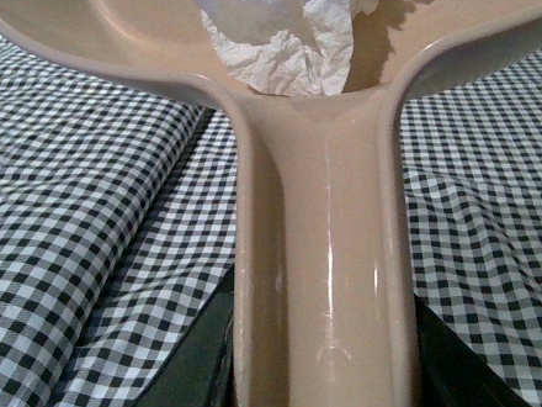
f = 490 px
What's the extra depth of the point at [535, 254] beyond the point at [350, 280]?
43.8 cm
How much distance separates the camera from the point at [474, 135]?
76.1 cm
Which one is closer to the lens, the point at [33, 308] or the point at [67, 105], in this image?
the point at [33, 308]
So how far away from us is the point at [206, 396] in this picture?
6.8 cm
